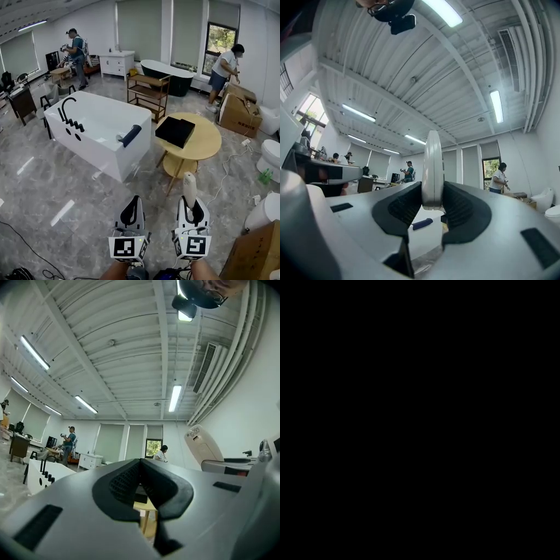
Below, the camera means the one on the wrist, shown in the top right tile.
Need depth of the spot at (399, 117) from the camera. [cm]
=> 315.4 centimetres
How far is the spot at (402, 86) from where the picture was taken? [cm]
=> 194.0 centimetres
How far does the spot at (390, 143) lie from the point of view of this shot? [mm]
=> 6185 millimetres
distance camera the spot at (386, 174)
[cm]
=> 655.6 centimetres
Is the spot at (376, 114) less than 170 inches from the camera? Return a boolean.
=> true
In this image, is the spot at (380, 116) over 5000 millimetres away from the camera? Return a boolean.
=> false
